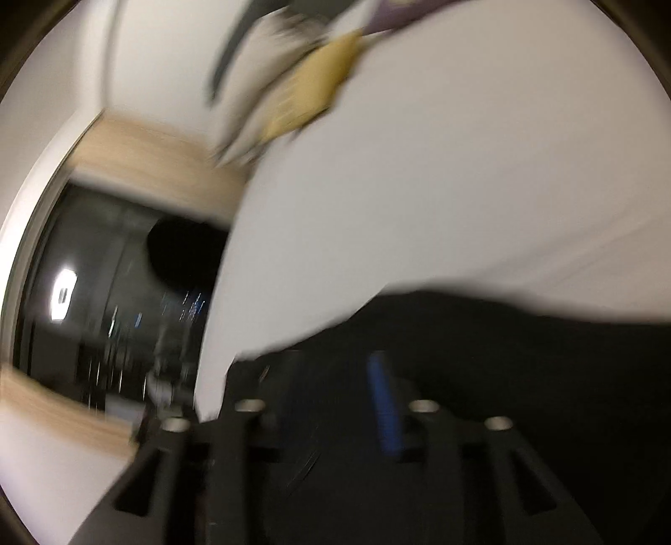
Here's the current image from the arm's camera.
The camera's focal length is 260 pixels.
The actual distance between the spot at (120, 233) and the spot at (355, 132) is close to 2.52m.
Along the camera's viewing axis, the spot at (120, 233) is 1.83m out.
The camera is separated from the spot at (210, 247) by 1.79m.
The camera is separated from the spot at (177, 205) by 1.85m.
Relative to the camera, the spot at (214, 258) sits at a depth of 1.80m.
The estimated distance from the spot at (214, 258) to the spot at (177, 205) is 0.66m.
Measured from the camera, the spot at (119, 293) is 1.90m away.
